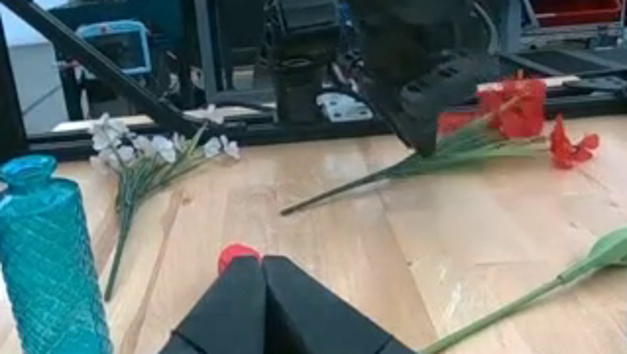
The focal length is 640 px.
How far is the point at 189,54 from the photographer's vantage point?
2.745 metres

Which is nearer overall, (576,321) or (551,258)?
(576,321)

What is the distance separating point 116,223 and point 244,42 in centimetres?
301.1

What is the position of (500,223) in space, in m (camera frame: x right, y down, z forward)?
(0.144, 0.037, 0.533)

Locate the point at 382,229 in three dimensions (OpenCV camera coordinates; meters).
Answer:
(0.053, 0.042, 0.530)

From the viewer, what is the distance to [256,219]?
561mm

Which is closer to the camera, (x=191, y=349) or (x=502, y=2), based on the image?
(x=191, y=349)

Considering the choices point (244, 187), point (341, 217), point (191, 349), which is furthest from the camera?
point (244, 187)

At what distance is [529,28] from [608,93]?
3.032 metres

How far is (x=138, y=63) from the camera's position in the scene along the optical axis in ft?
8.268

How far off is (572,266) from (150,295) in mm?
289

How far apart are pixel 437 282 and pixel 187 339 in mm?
396

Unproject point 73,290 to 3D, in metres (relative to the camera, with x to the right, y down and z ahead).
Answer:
(-0.139, 0.066, 0.346)

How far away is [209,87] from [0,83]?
86.25 inches

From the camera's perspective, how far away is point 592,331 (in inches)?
15.62

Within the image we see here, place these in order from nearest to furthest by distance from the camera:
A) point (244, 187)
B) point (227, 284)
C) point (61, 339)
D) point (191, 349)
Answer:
1. point (191, 349)
2. point (227, 284)
3. point (61, 339)
4. point (244, 187)

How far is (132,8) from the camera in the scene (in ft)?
8.087

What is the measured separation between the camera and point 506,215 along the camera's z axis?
0.543 metres

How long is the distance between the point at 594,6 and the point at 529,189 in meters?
3.588

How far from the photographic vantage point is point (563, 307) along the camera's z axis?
419 mm

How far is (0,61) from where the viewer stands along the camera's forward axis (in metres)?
0.683

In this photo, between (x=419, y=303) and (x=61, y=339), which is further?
(x=419, y=303)

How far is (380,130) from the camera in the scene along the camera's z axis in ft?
2.483
